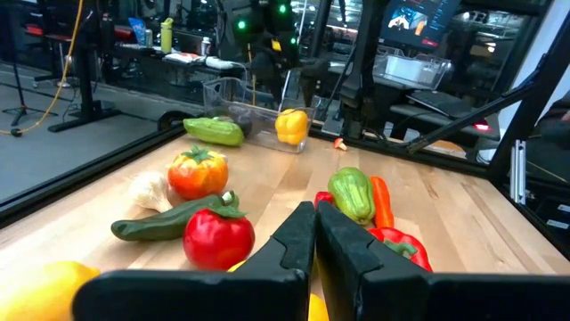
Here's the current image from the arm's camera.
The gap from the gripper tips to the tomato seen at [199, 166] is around 310 millimetres.
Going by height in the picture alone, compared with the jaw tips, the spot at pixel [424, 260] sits lower.
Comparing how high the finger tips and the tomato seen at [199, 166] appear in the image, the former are lower.
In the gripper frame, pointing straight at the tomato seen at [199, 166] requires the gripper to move down.
